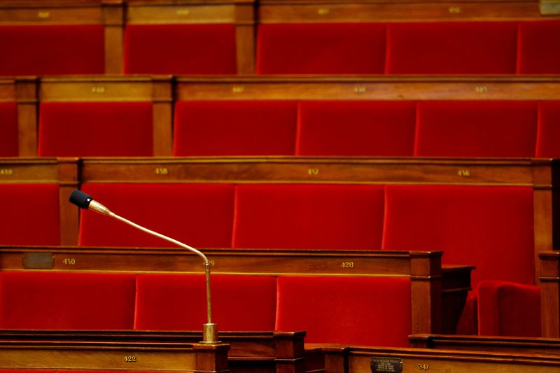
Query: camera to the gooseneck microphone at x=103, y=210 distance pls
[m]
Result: 4.34 m.
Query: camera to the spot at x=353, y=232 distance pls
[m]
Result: 5.53 m.
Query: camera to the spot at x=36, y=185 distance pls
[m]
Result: 5.81 m.
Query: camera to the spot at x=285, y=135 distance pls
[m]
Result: 6.00 m.
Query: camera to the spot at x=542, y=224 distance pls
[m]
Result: 5.39 m.
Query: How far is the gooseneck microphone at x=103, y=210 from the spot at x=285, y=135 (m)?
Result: 1.75 m.
